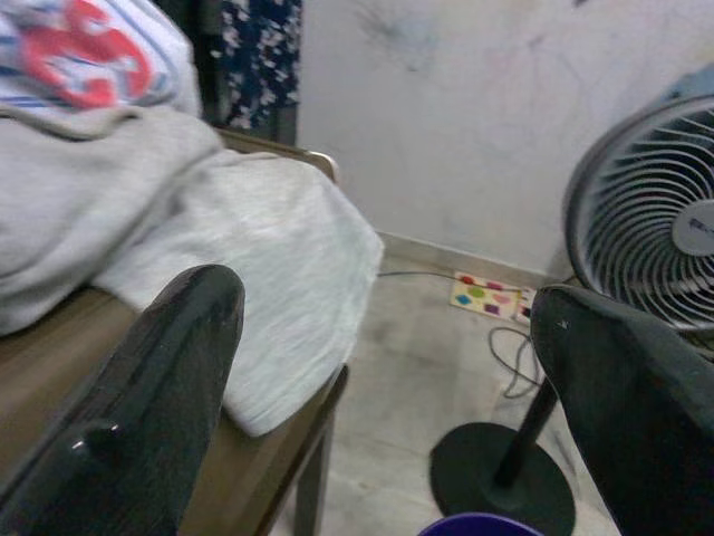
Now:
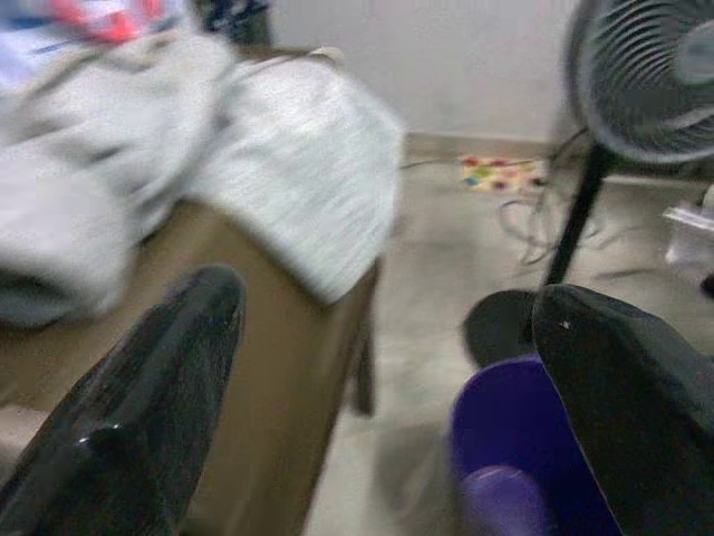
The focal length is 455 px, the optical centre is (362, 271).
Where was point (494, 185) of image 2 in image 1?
[487, 308]
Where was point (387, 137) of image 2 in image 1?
[367, 253]
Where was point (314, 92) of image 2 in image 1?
[291, 194]
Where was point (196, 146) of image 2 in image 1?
[119, 234]
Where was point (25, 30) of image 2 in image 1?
out of view
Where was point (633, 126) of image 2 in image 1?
[631, 283]
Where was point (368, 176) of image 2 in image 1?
[332, 294]
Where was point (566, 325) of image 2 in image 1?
on the gripper
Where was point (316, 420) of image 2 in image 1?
out of view
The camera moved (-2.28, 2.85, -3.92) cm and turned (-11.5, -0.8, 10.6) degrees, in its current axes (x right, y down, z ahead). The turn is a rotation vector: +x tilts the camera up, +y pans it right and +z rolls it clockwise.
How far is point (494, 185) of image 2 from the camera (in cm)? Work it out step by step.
Same point in image 1: (487, 308)
Lens distortion: small
Without the rotation = (487, 308) rotated by (11.5, 0.8, -10.6) degrees = (491, 192)
Disparity in y = 192 - 185 = 7 px, too small to triangulate
Depth by eye ≈ 137.1 cm
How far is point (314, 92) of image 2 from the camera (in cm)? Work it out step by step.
Same point in image 1: (291, 194)
Lens distortion: small
Without the rotation = (291, 194) rotated by (11.5, 0.8, -10.6) degrees = (272, 111)
Disparity in x = 272 - 314 = -42 px
Pixels from centre = 272 - 362 = -90 px
Depth = (focal length · move right - pixels from centre · move ahead) / disparity = (455 · (-2.28) - (-90) · (-3.92)) / (-42) = (-1037.4 - 352.8) / (-42) = -1390.2 / (-42) = 33.1 cm
